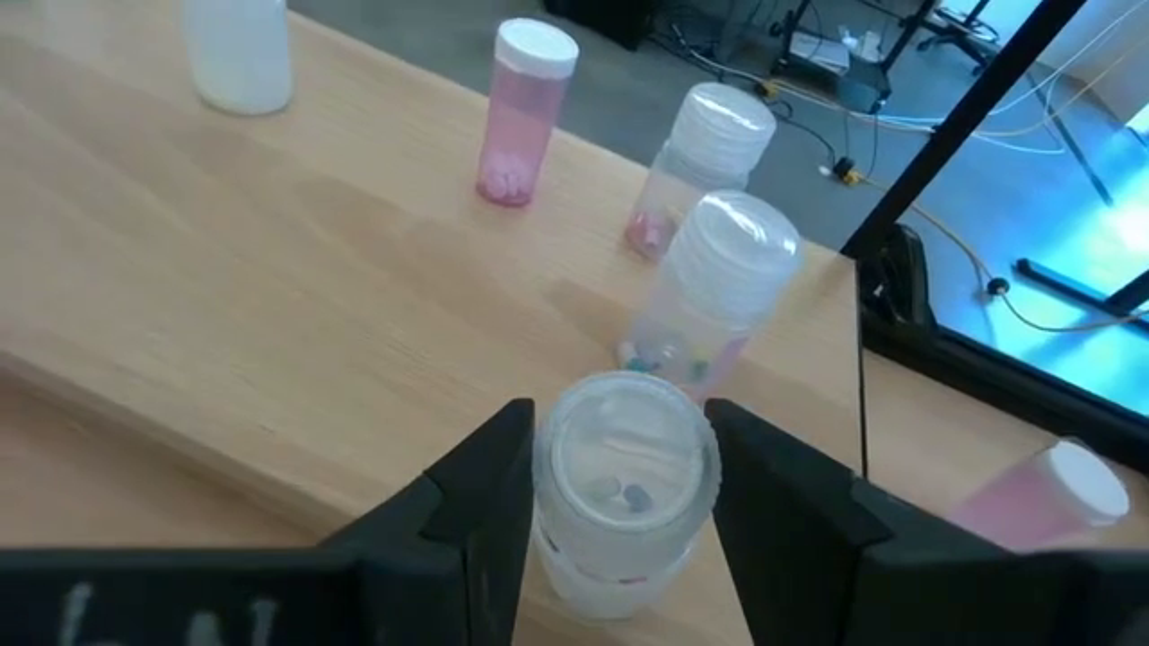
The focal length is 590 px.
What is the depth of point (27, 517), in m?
0.157
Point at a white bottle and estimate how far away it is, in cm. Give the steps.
Pixel: (234, 27)
Endpoints: (189, 57), (289, 57)
Size in pixels = 289 - 189 = 100 px
True size ≈ 3.6 cm
Distance from the camera = focal length · true size / size in pixels = 590 · 3.6 / 100 = 21.2 cm
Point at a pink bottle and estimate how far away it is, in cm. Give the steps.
Pixel: (535, 51)
Endpoints: (489, 105), (555, 121)
Size in pixels = √((555 - 489)² + (121 - 105)²) = 68 px
True size ≈ 2.4 cm
Distance from the camera = focal length · true size / size in pixels = 590 · 2.4 / 68 = 20.8 cm
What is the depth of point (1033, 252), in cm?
232.6
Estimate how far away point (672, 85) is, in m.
2.423
